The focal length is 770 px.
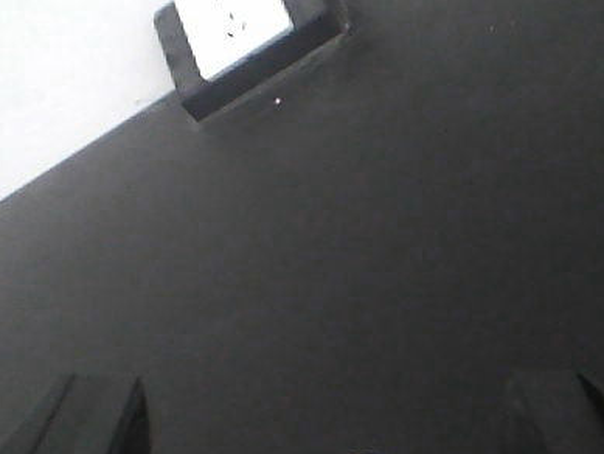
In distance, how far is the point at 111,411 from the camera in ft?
0.332

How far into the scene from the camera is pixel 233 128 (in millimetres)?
592

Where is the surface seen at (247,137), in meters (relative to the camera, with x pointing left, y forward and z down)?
(0.040, 0.570, -0.066)

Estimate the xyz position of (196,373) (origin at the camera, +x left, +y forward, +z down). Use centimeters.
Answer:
(5.9, 42.9, 8.2)

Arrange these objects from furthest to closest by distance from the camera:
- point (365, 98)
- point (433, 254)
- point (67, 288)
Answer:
point (67, 288) > point (365, 98) > point (433, 254)

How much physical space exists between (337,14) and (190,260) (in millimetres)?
226

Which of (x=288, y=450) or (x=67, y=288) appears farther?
(x=67, y=288)

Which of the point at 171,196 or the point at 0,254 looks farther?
the point at 0,254

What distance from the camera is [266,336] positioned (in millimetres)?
414

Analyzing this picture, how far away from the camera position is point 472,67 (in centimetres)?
45.7

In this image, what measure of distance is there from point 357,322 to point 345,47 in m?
0.262

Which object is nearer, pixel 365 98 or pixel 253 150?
pixel 365 98

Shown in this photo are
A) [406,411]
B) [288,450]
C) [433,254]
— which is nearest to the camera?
[406,411]

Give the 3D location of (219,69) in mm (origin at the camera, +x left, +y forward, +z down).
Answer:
(65, 604, -124)

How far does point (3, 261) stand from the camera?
2.251ft

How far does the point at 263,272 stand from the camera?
1.481 ft

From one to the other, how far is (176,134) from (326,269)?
0.274 m

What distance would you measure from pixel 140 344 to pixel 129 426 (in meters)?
0.388

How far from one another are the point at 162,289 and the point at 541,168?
10.11 inches

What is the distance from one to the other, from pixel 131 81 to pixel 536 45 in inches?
15.50

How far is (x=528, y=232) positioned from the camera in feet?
1.150

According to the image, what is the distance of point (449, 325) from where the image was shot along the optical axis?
34.4 cm

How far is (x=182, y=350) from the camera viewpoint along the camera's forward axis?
450 mm
